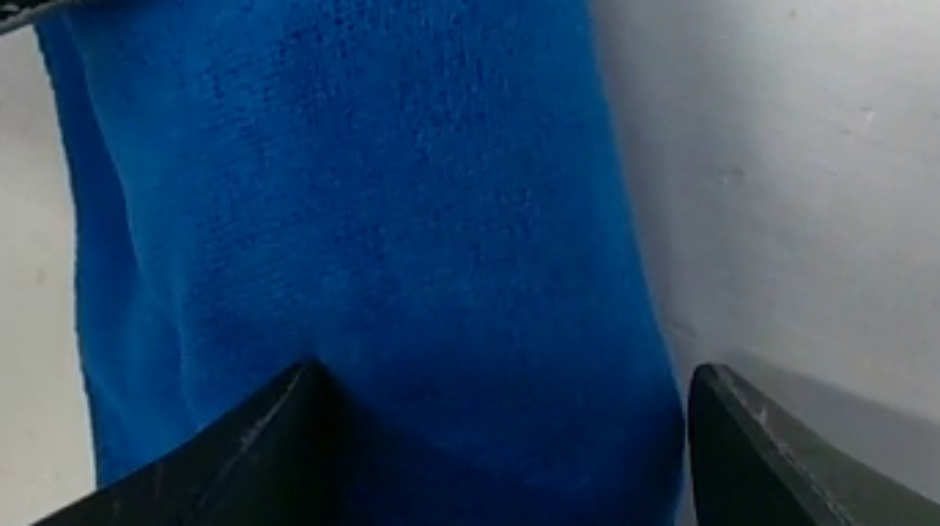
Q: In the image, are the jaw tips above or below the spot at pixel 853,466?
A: In the image, the jaw tips are above the spot at pixel 853,466.
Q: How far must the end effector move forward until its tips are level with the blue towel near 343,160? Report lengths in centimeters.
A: It's 1.2 cm.
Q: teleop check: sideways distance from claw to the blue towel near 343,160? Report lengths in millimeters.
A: 20 mm to the left, approximately.
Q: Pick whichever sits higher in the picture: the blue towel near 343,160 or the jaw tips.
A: In the picture, the blue towel near 343,160 appears higher than the jaw tips.
